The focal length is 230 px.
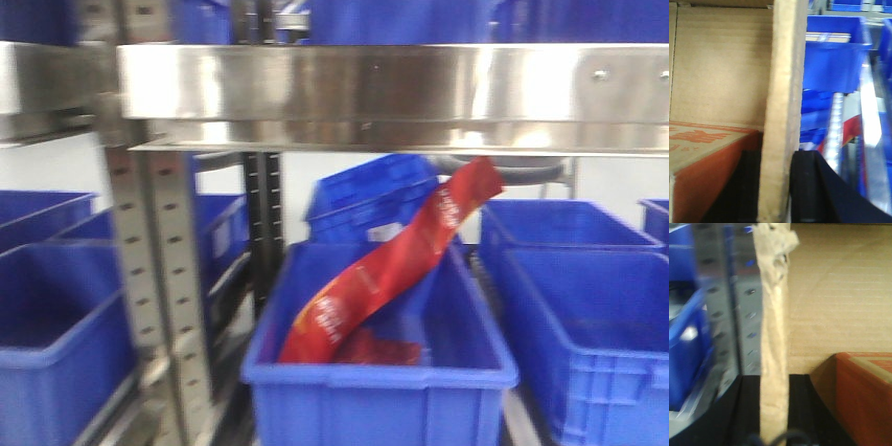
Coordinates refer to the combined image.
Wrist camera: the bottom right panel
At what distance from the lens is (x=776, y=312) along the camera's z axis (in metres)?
0.07

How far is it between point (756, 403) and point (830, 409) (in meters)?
0.20

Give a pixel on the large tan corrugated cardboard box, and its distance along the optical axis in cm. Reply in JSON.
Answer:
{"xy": [849, 292], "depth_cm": 26.0}

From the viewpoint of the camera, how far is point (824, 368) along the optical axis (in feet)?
0.88

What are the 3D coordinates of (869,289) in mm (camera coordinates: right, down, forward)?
(98, -50, 260)

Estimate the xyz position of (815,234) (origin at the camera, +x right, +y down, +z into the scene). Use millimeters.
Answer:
(38, -108, 246)

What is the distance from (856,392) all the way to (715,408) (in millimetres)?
164

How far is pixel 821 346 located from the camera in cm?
26.6

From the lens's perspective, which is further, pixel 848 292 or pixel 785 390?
pixel 848 292

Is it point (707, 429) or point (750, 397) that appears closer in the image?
point (707, 429)

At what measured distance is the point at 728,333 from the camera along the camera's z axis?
0.38 meters

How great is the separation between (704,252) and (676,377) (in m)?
0.22

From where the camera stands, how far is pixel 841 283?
0.845ft

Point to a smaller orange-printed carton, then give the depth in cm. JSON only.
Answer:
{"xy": [877, 395], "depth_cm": 17.7}

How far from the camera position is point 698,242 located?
1.051ft

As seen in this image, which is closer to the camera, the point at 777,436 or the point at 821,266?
the point at 777,436

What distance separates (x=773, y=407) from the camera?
0.230 ft

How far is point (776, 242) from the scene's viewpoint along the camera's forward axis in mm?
67

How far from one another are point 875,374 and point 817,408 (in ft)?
0.40
